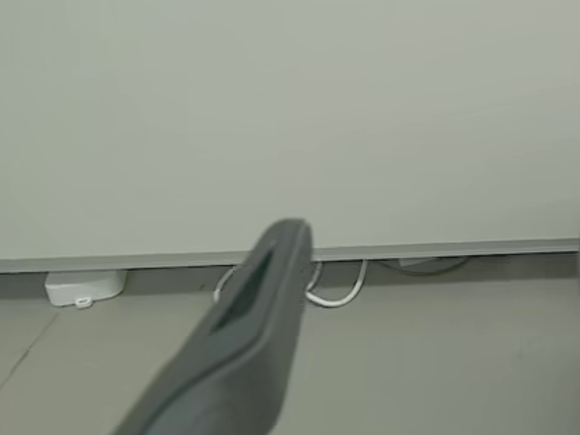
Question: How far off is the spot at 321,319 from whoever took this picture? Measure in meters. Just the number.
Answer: 0.891

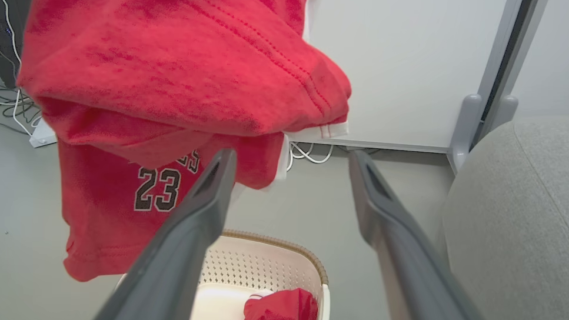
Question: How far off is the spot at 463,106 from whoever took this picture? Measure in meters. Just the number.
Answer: 0.684

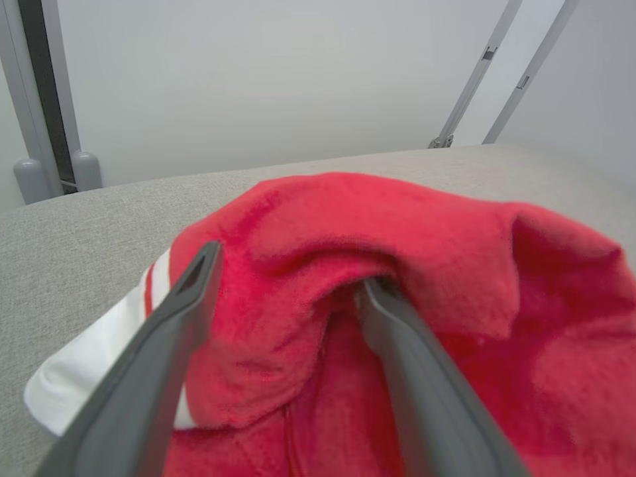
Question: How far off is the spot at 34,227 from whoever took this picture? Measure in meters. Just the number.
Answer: 0.239

